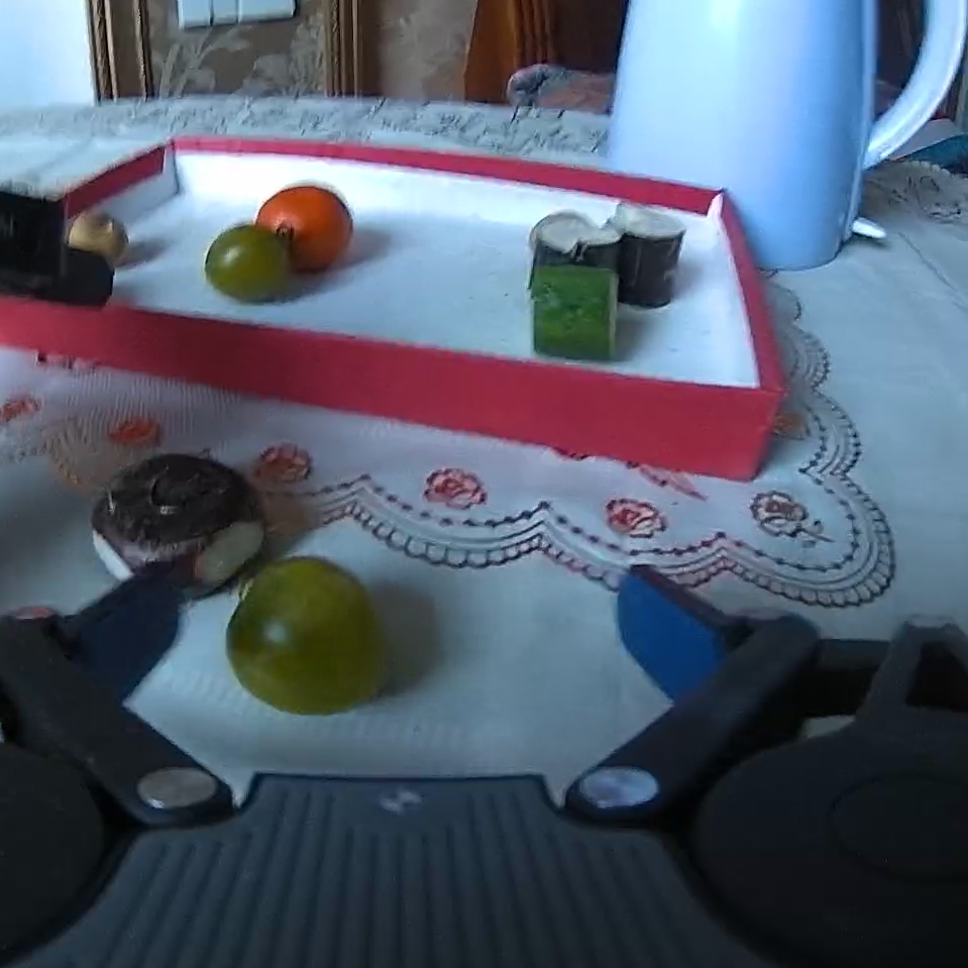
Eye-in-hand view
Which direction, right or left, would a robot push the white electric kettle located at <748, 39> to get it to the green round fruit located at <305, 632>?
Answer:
Left.
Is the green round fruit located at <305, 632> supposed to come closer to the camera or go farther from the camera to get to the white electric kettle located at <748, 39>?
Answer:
Farther.
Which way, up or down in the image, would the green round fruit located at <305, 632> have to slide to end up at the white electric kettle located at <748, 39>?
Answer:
Up.
